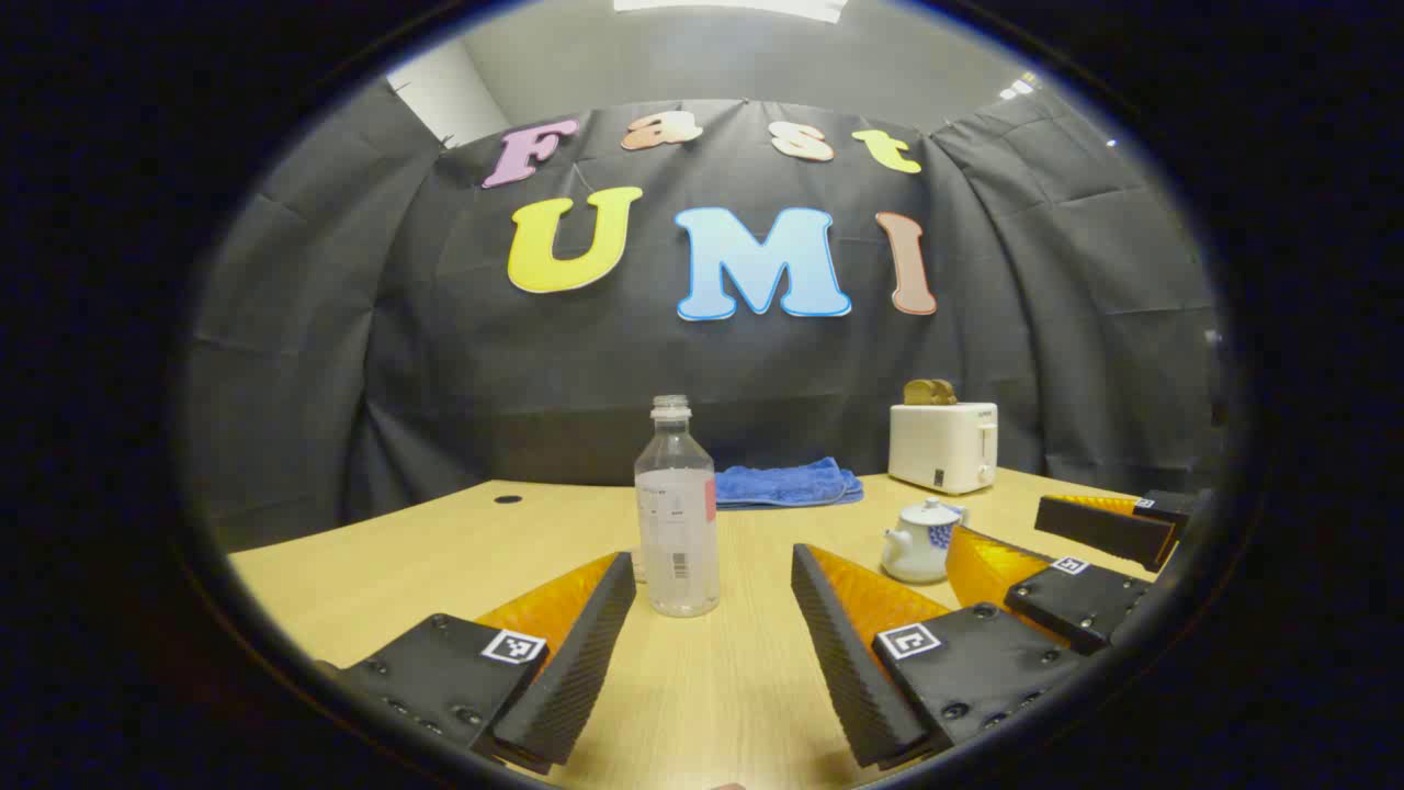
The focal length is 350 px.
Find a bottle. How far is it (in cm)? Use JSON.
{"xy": [675, 473], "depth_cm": 25.8}
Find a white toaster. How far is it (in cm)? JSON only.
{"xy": [943, 456], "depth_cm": 51.1}
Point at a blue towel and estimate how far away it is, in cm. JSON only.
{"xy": [816, 484], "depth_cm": 60.6}
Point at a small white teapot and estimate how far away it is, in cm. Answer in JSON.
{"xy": [918, 541], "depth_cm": 24.9}
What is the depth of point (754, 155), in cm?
73.9
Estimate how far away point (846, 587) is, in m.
0.102
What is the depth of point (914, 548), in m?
0.250
